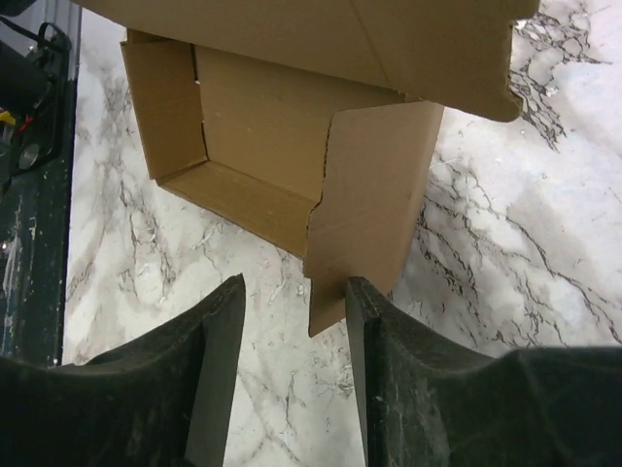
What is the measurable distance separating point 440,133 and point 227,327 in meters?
0.184

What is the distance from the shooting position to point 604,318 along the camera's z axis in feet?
0.568

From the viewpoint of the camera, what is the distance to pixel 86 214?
1.151 ft

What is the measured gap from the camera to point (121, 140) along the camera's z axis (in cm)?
36.6

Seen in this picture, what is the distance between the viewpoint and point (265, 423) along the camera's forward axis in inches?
8.67

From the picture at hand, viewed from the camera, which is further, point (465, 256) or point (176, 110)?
point (176, 110)

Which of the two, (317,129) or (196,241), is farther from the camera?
(196,241)

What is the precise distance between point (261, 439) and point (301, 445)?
25 mm

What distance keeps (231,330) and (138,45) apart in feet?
0.582

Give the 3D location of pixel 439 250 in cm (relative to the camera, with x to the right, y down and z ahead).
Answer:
(7.1, 0.8, 21.3)

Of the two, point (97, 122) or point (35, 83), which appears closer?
point (97, 122)

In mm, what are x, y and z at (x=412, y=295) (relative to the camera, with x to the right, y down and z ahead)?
(55, 33, 211)

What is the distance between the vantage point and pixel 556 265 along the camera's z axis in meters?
0.188

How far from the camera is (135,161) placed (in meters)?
0.347

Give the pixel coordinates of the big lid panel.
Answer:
[293,29]

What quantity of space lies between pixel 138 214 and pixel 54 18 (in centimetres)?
39.4

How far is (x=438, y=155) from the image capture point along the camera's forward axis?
23.2 centimetres

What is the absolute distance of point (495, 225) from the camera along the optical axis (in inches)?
8.08
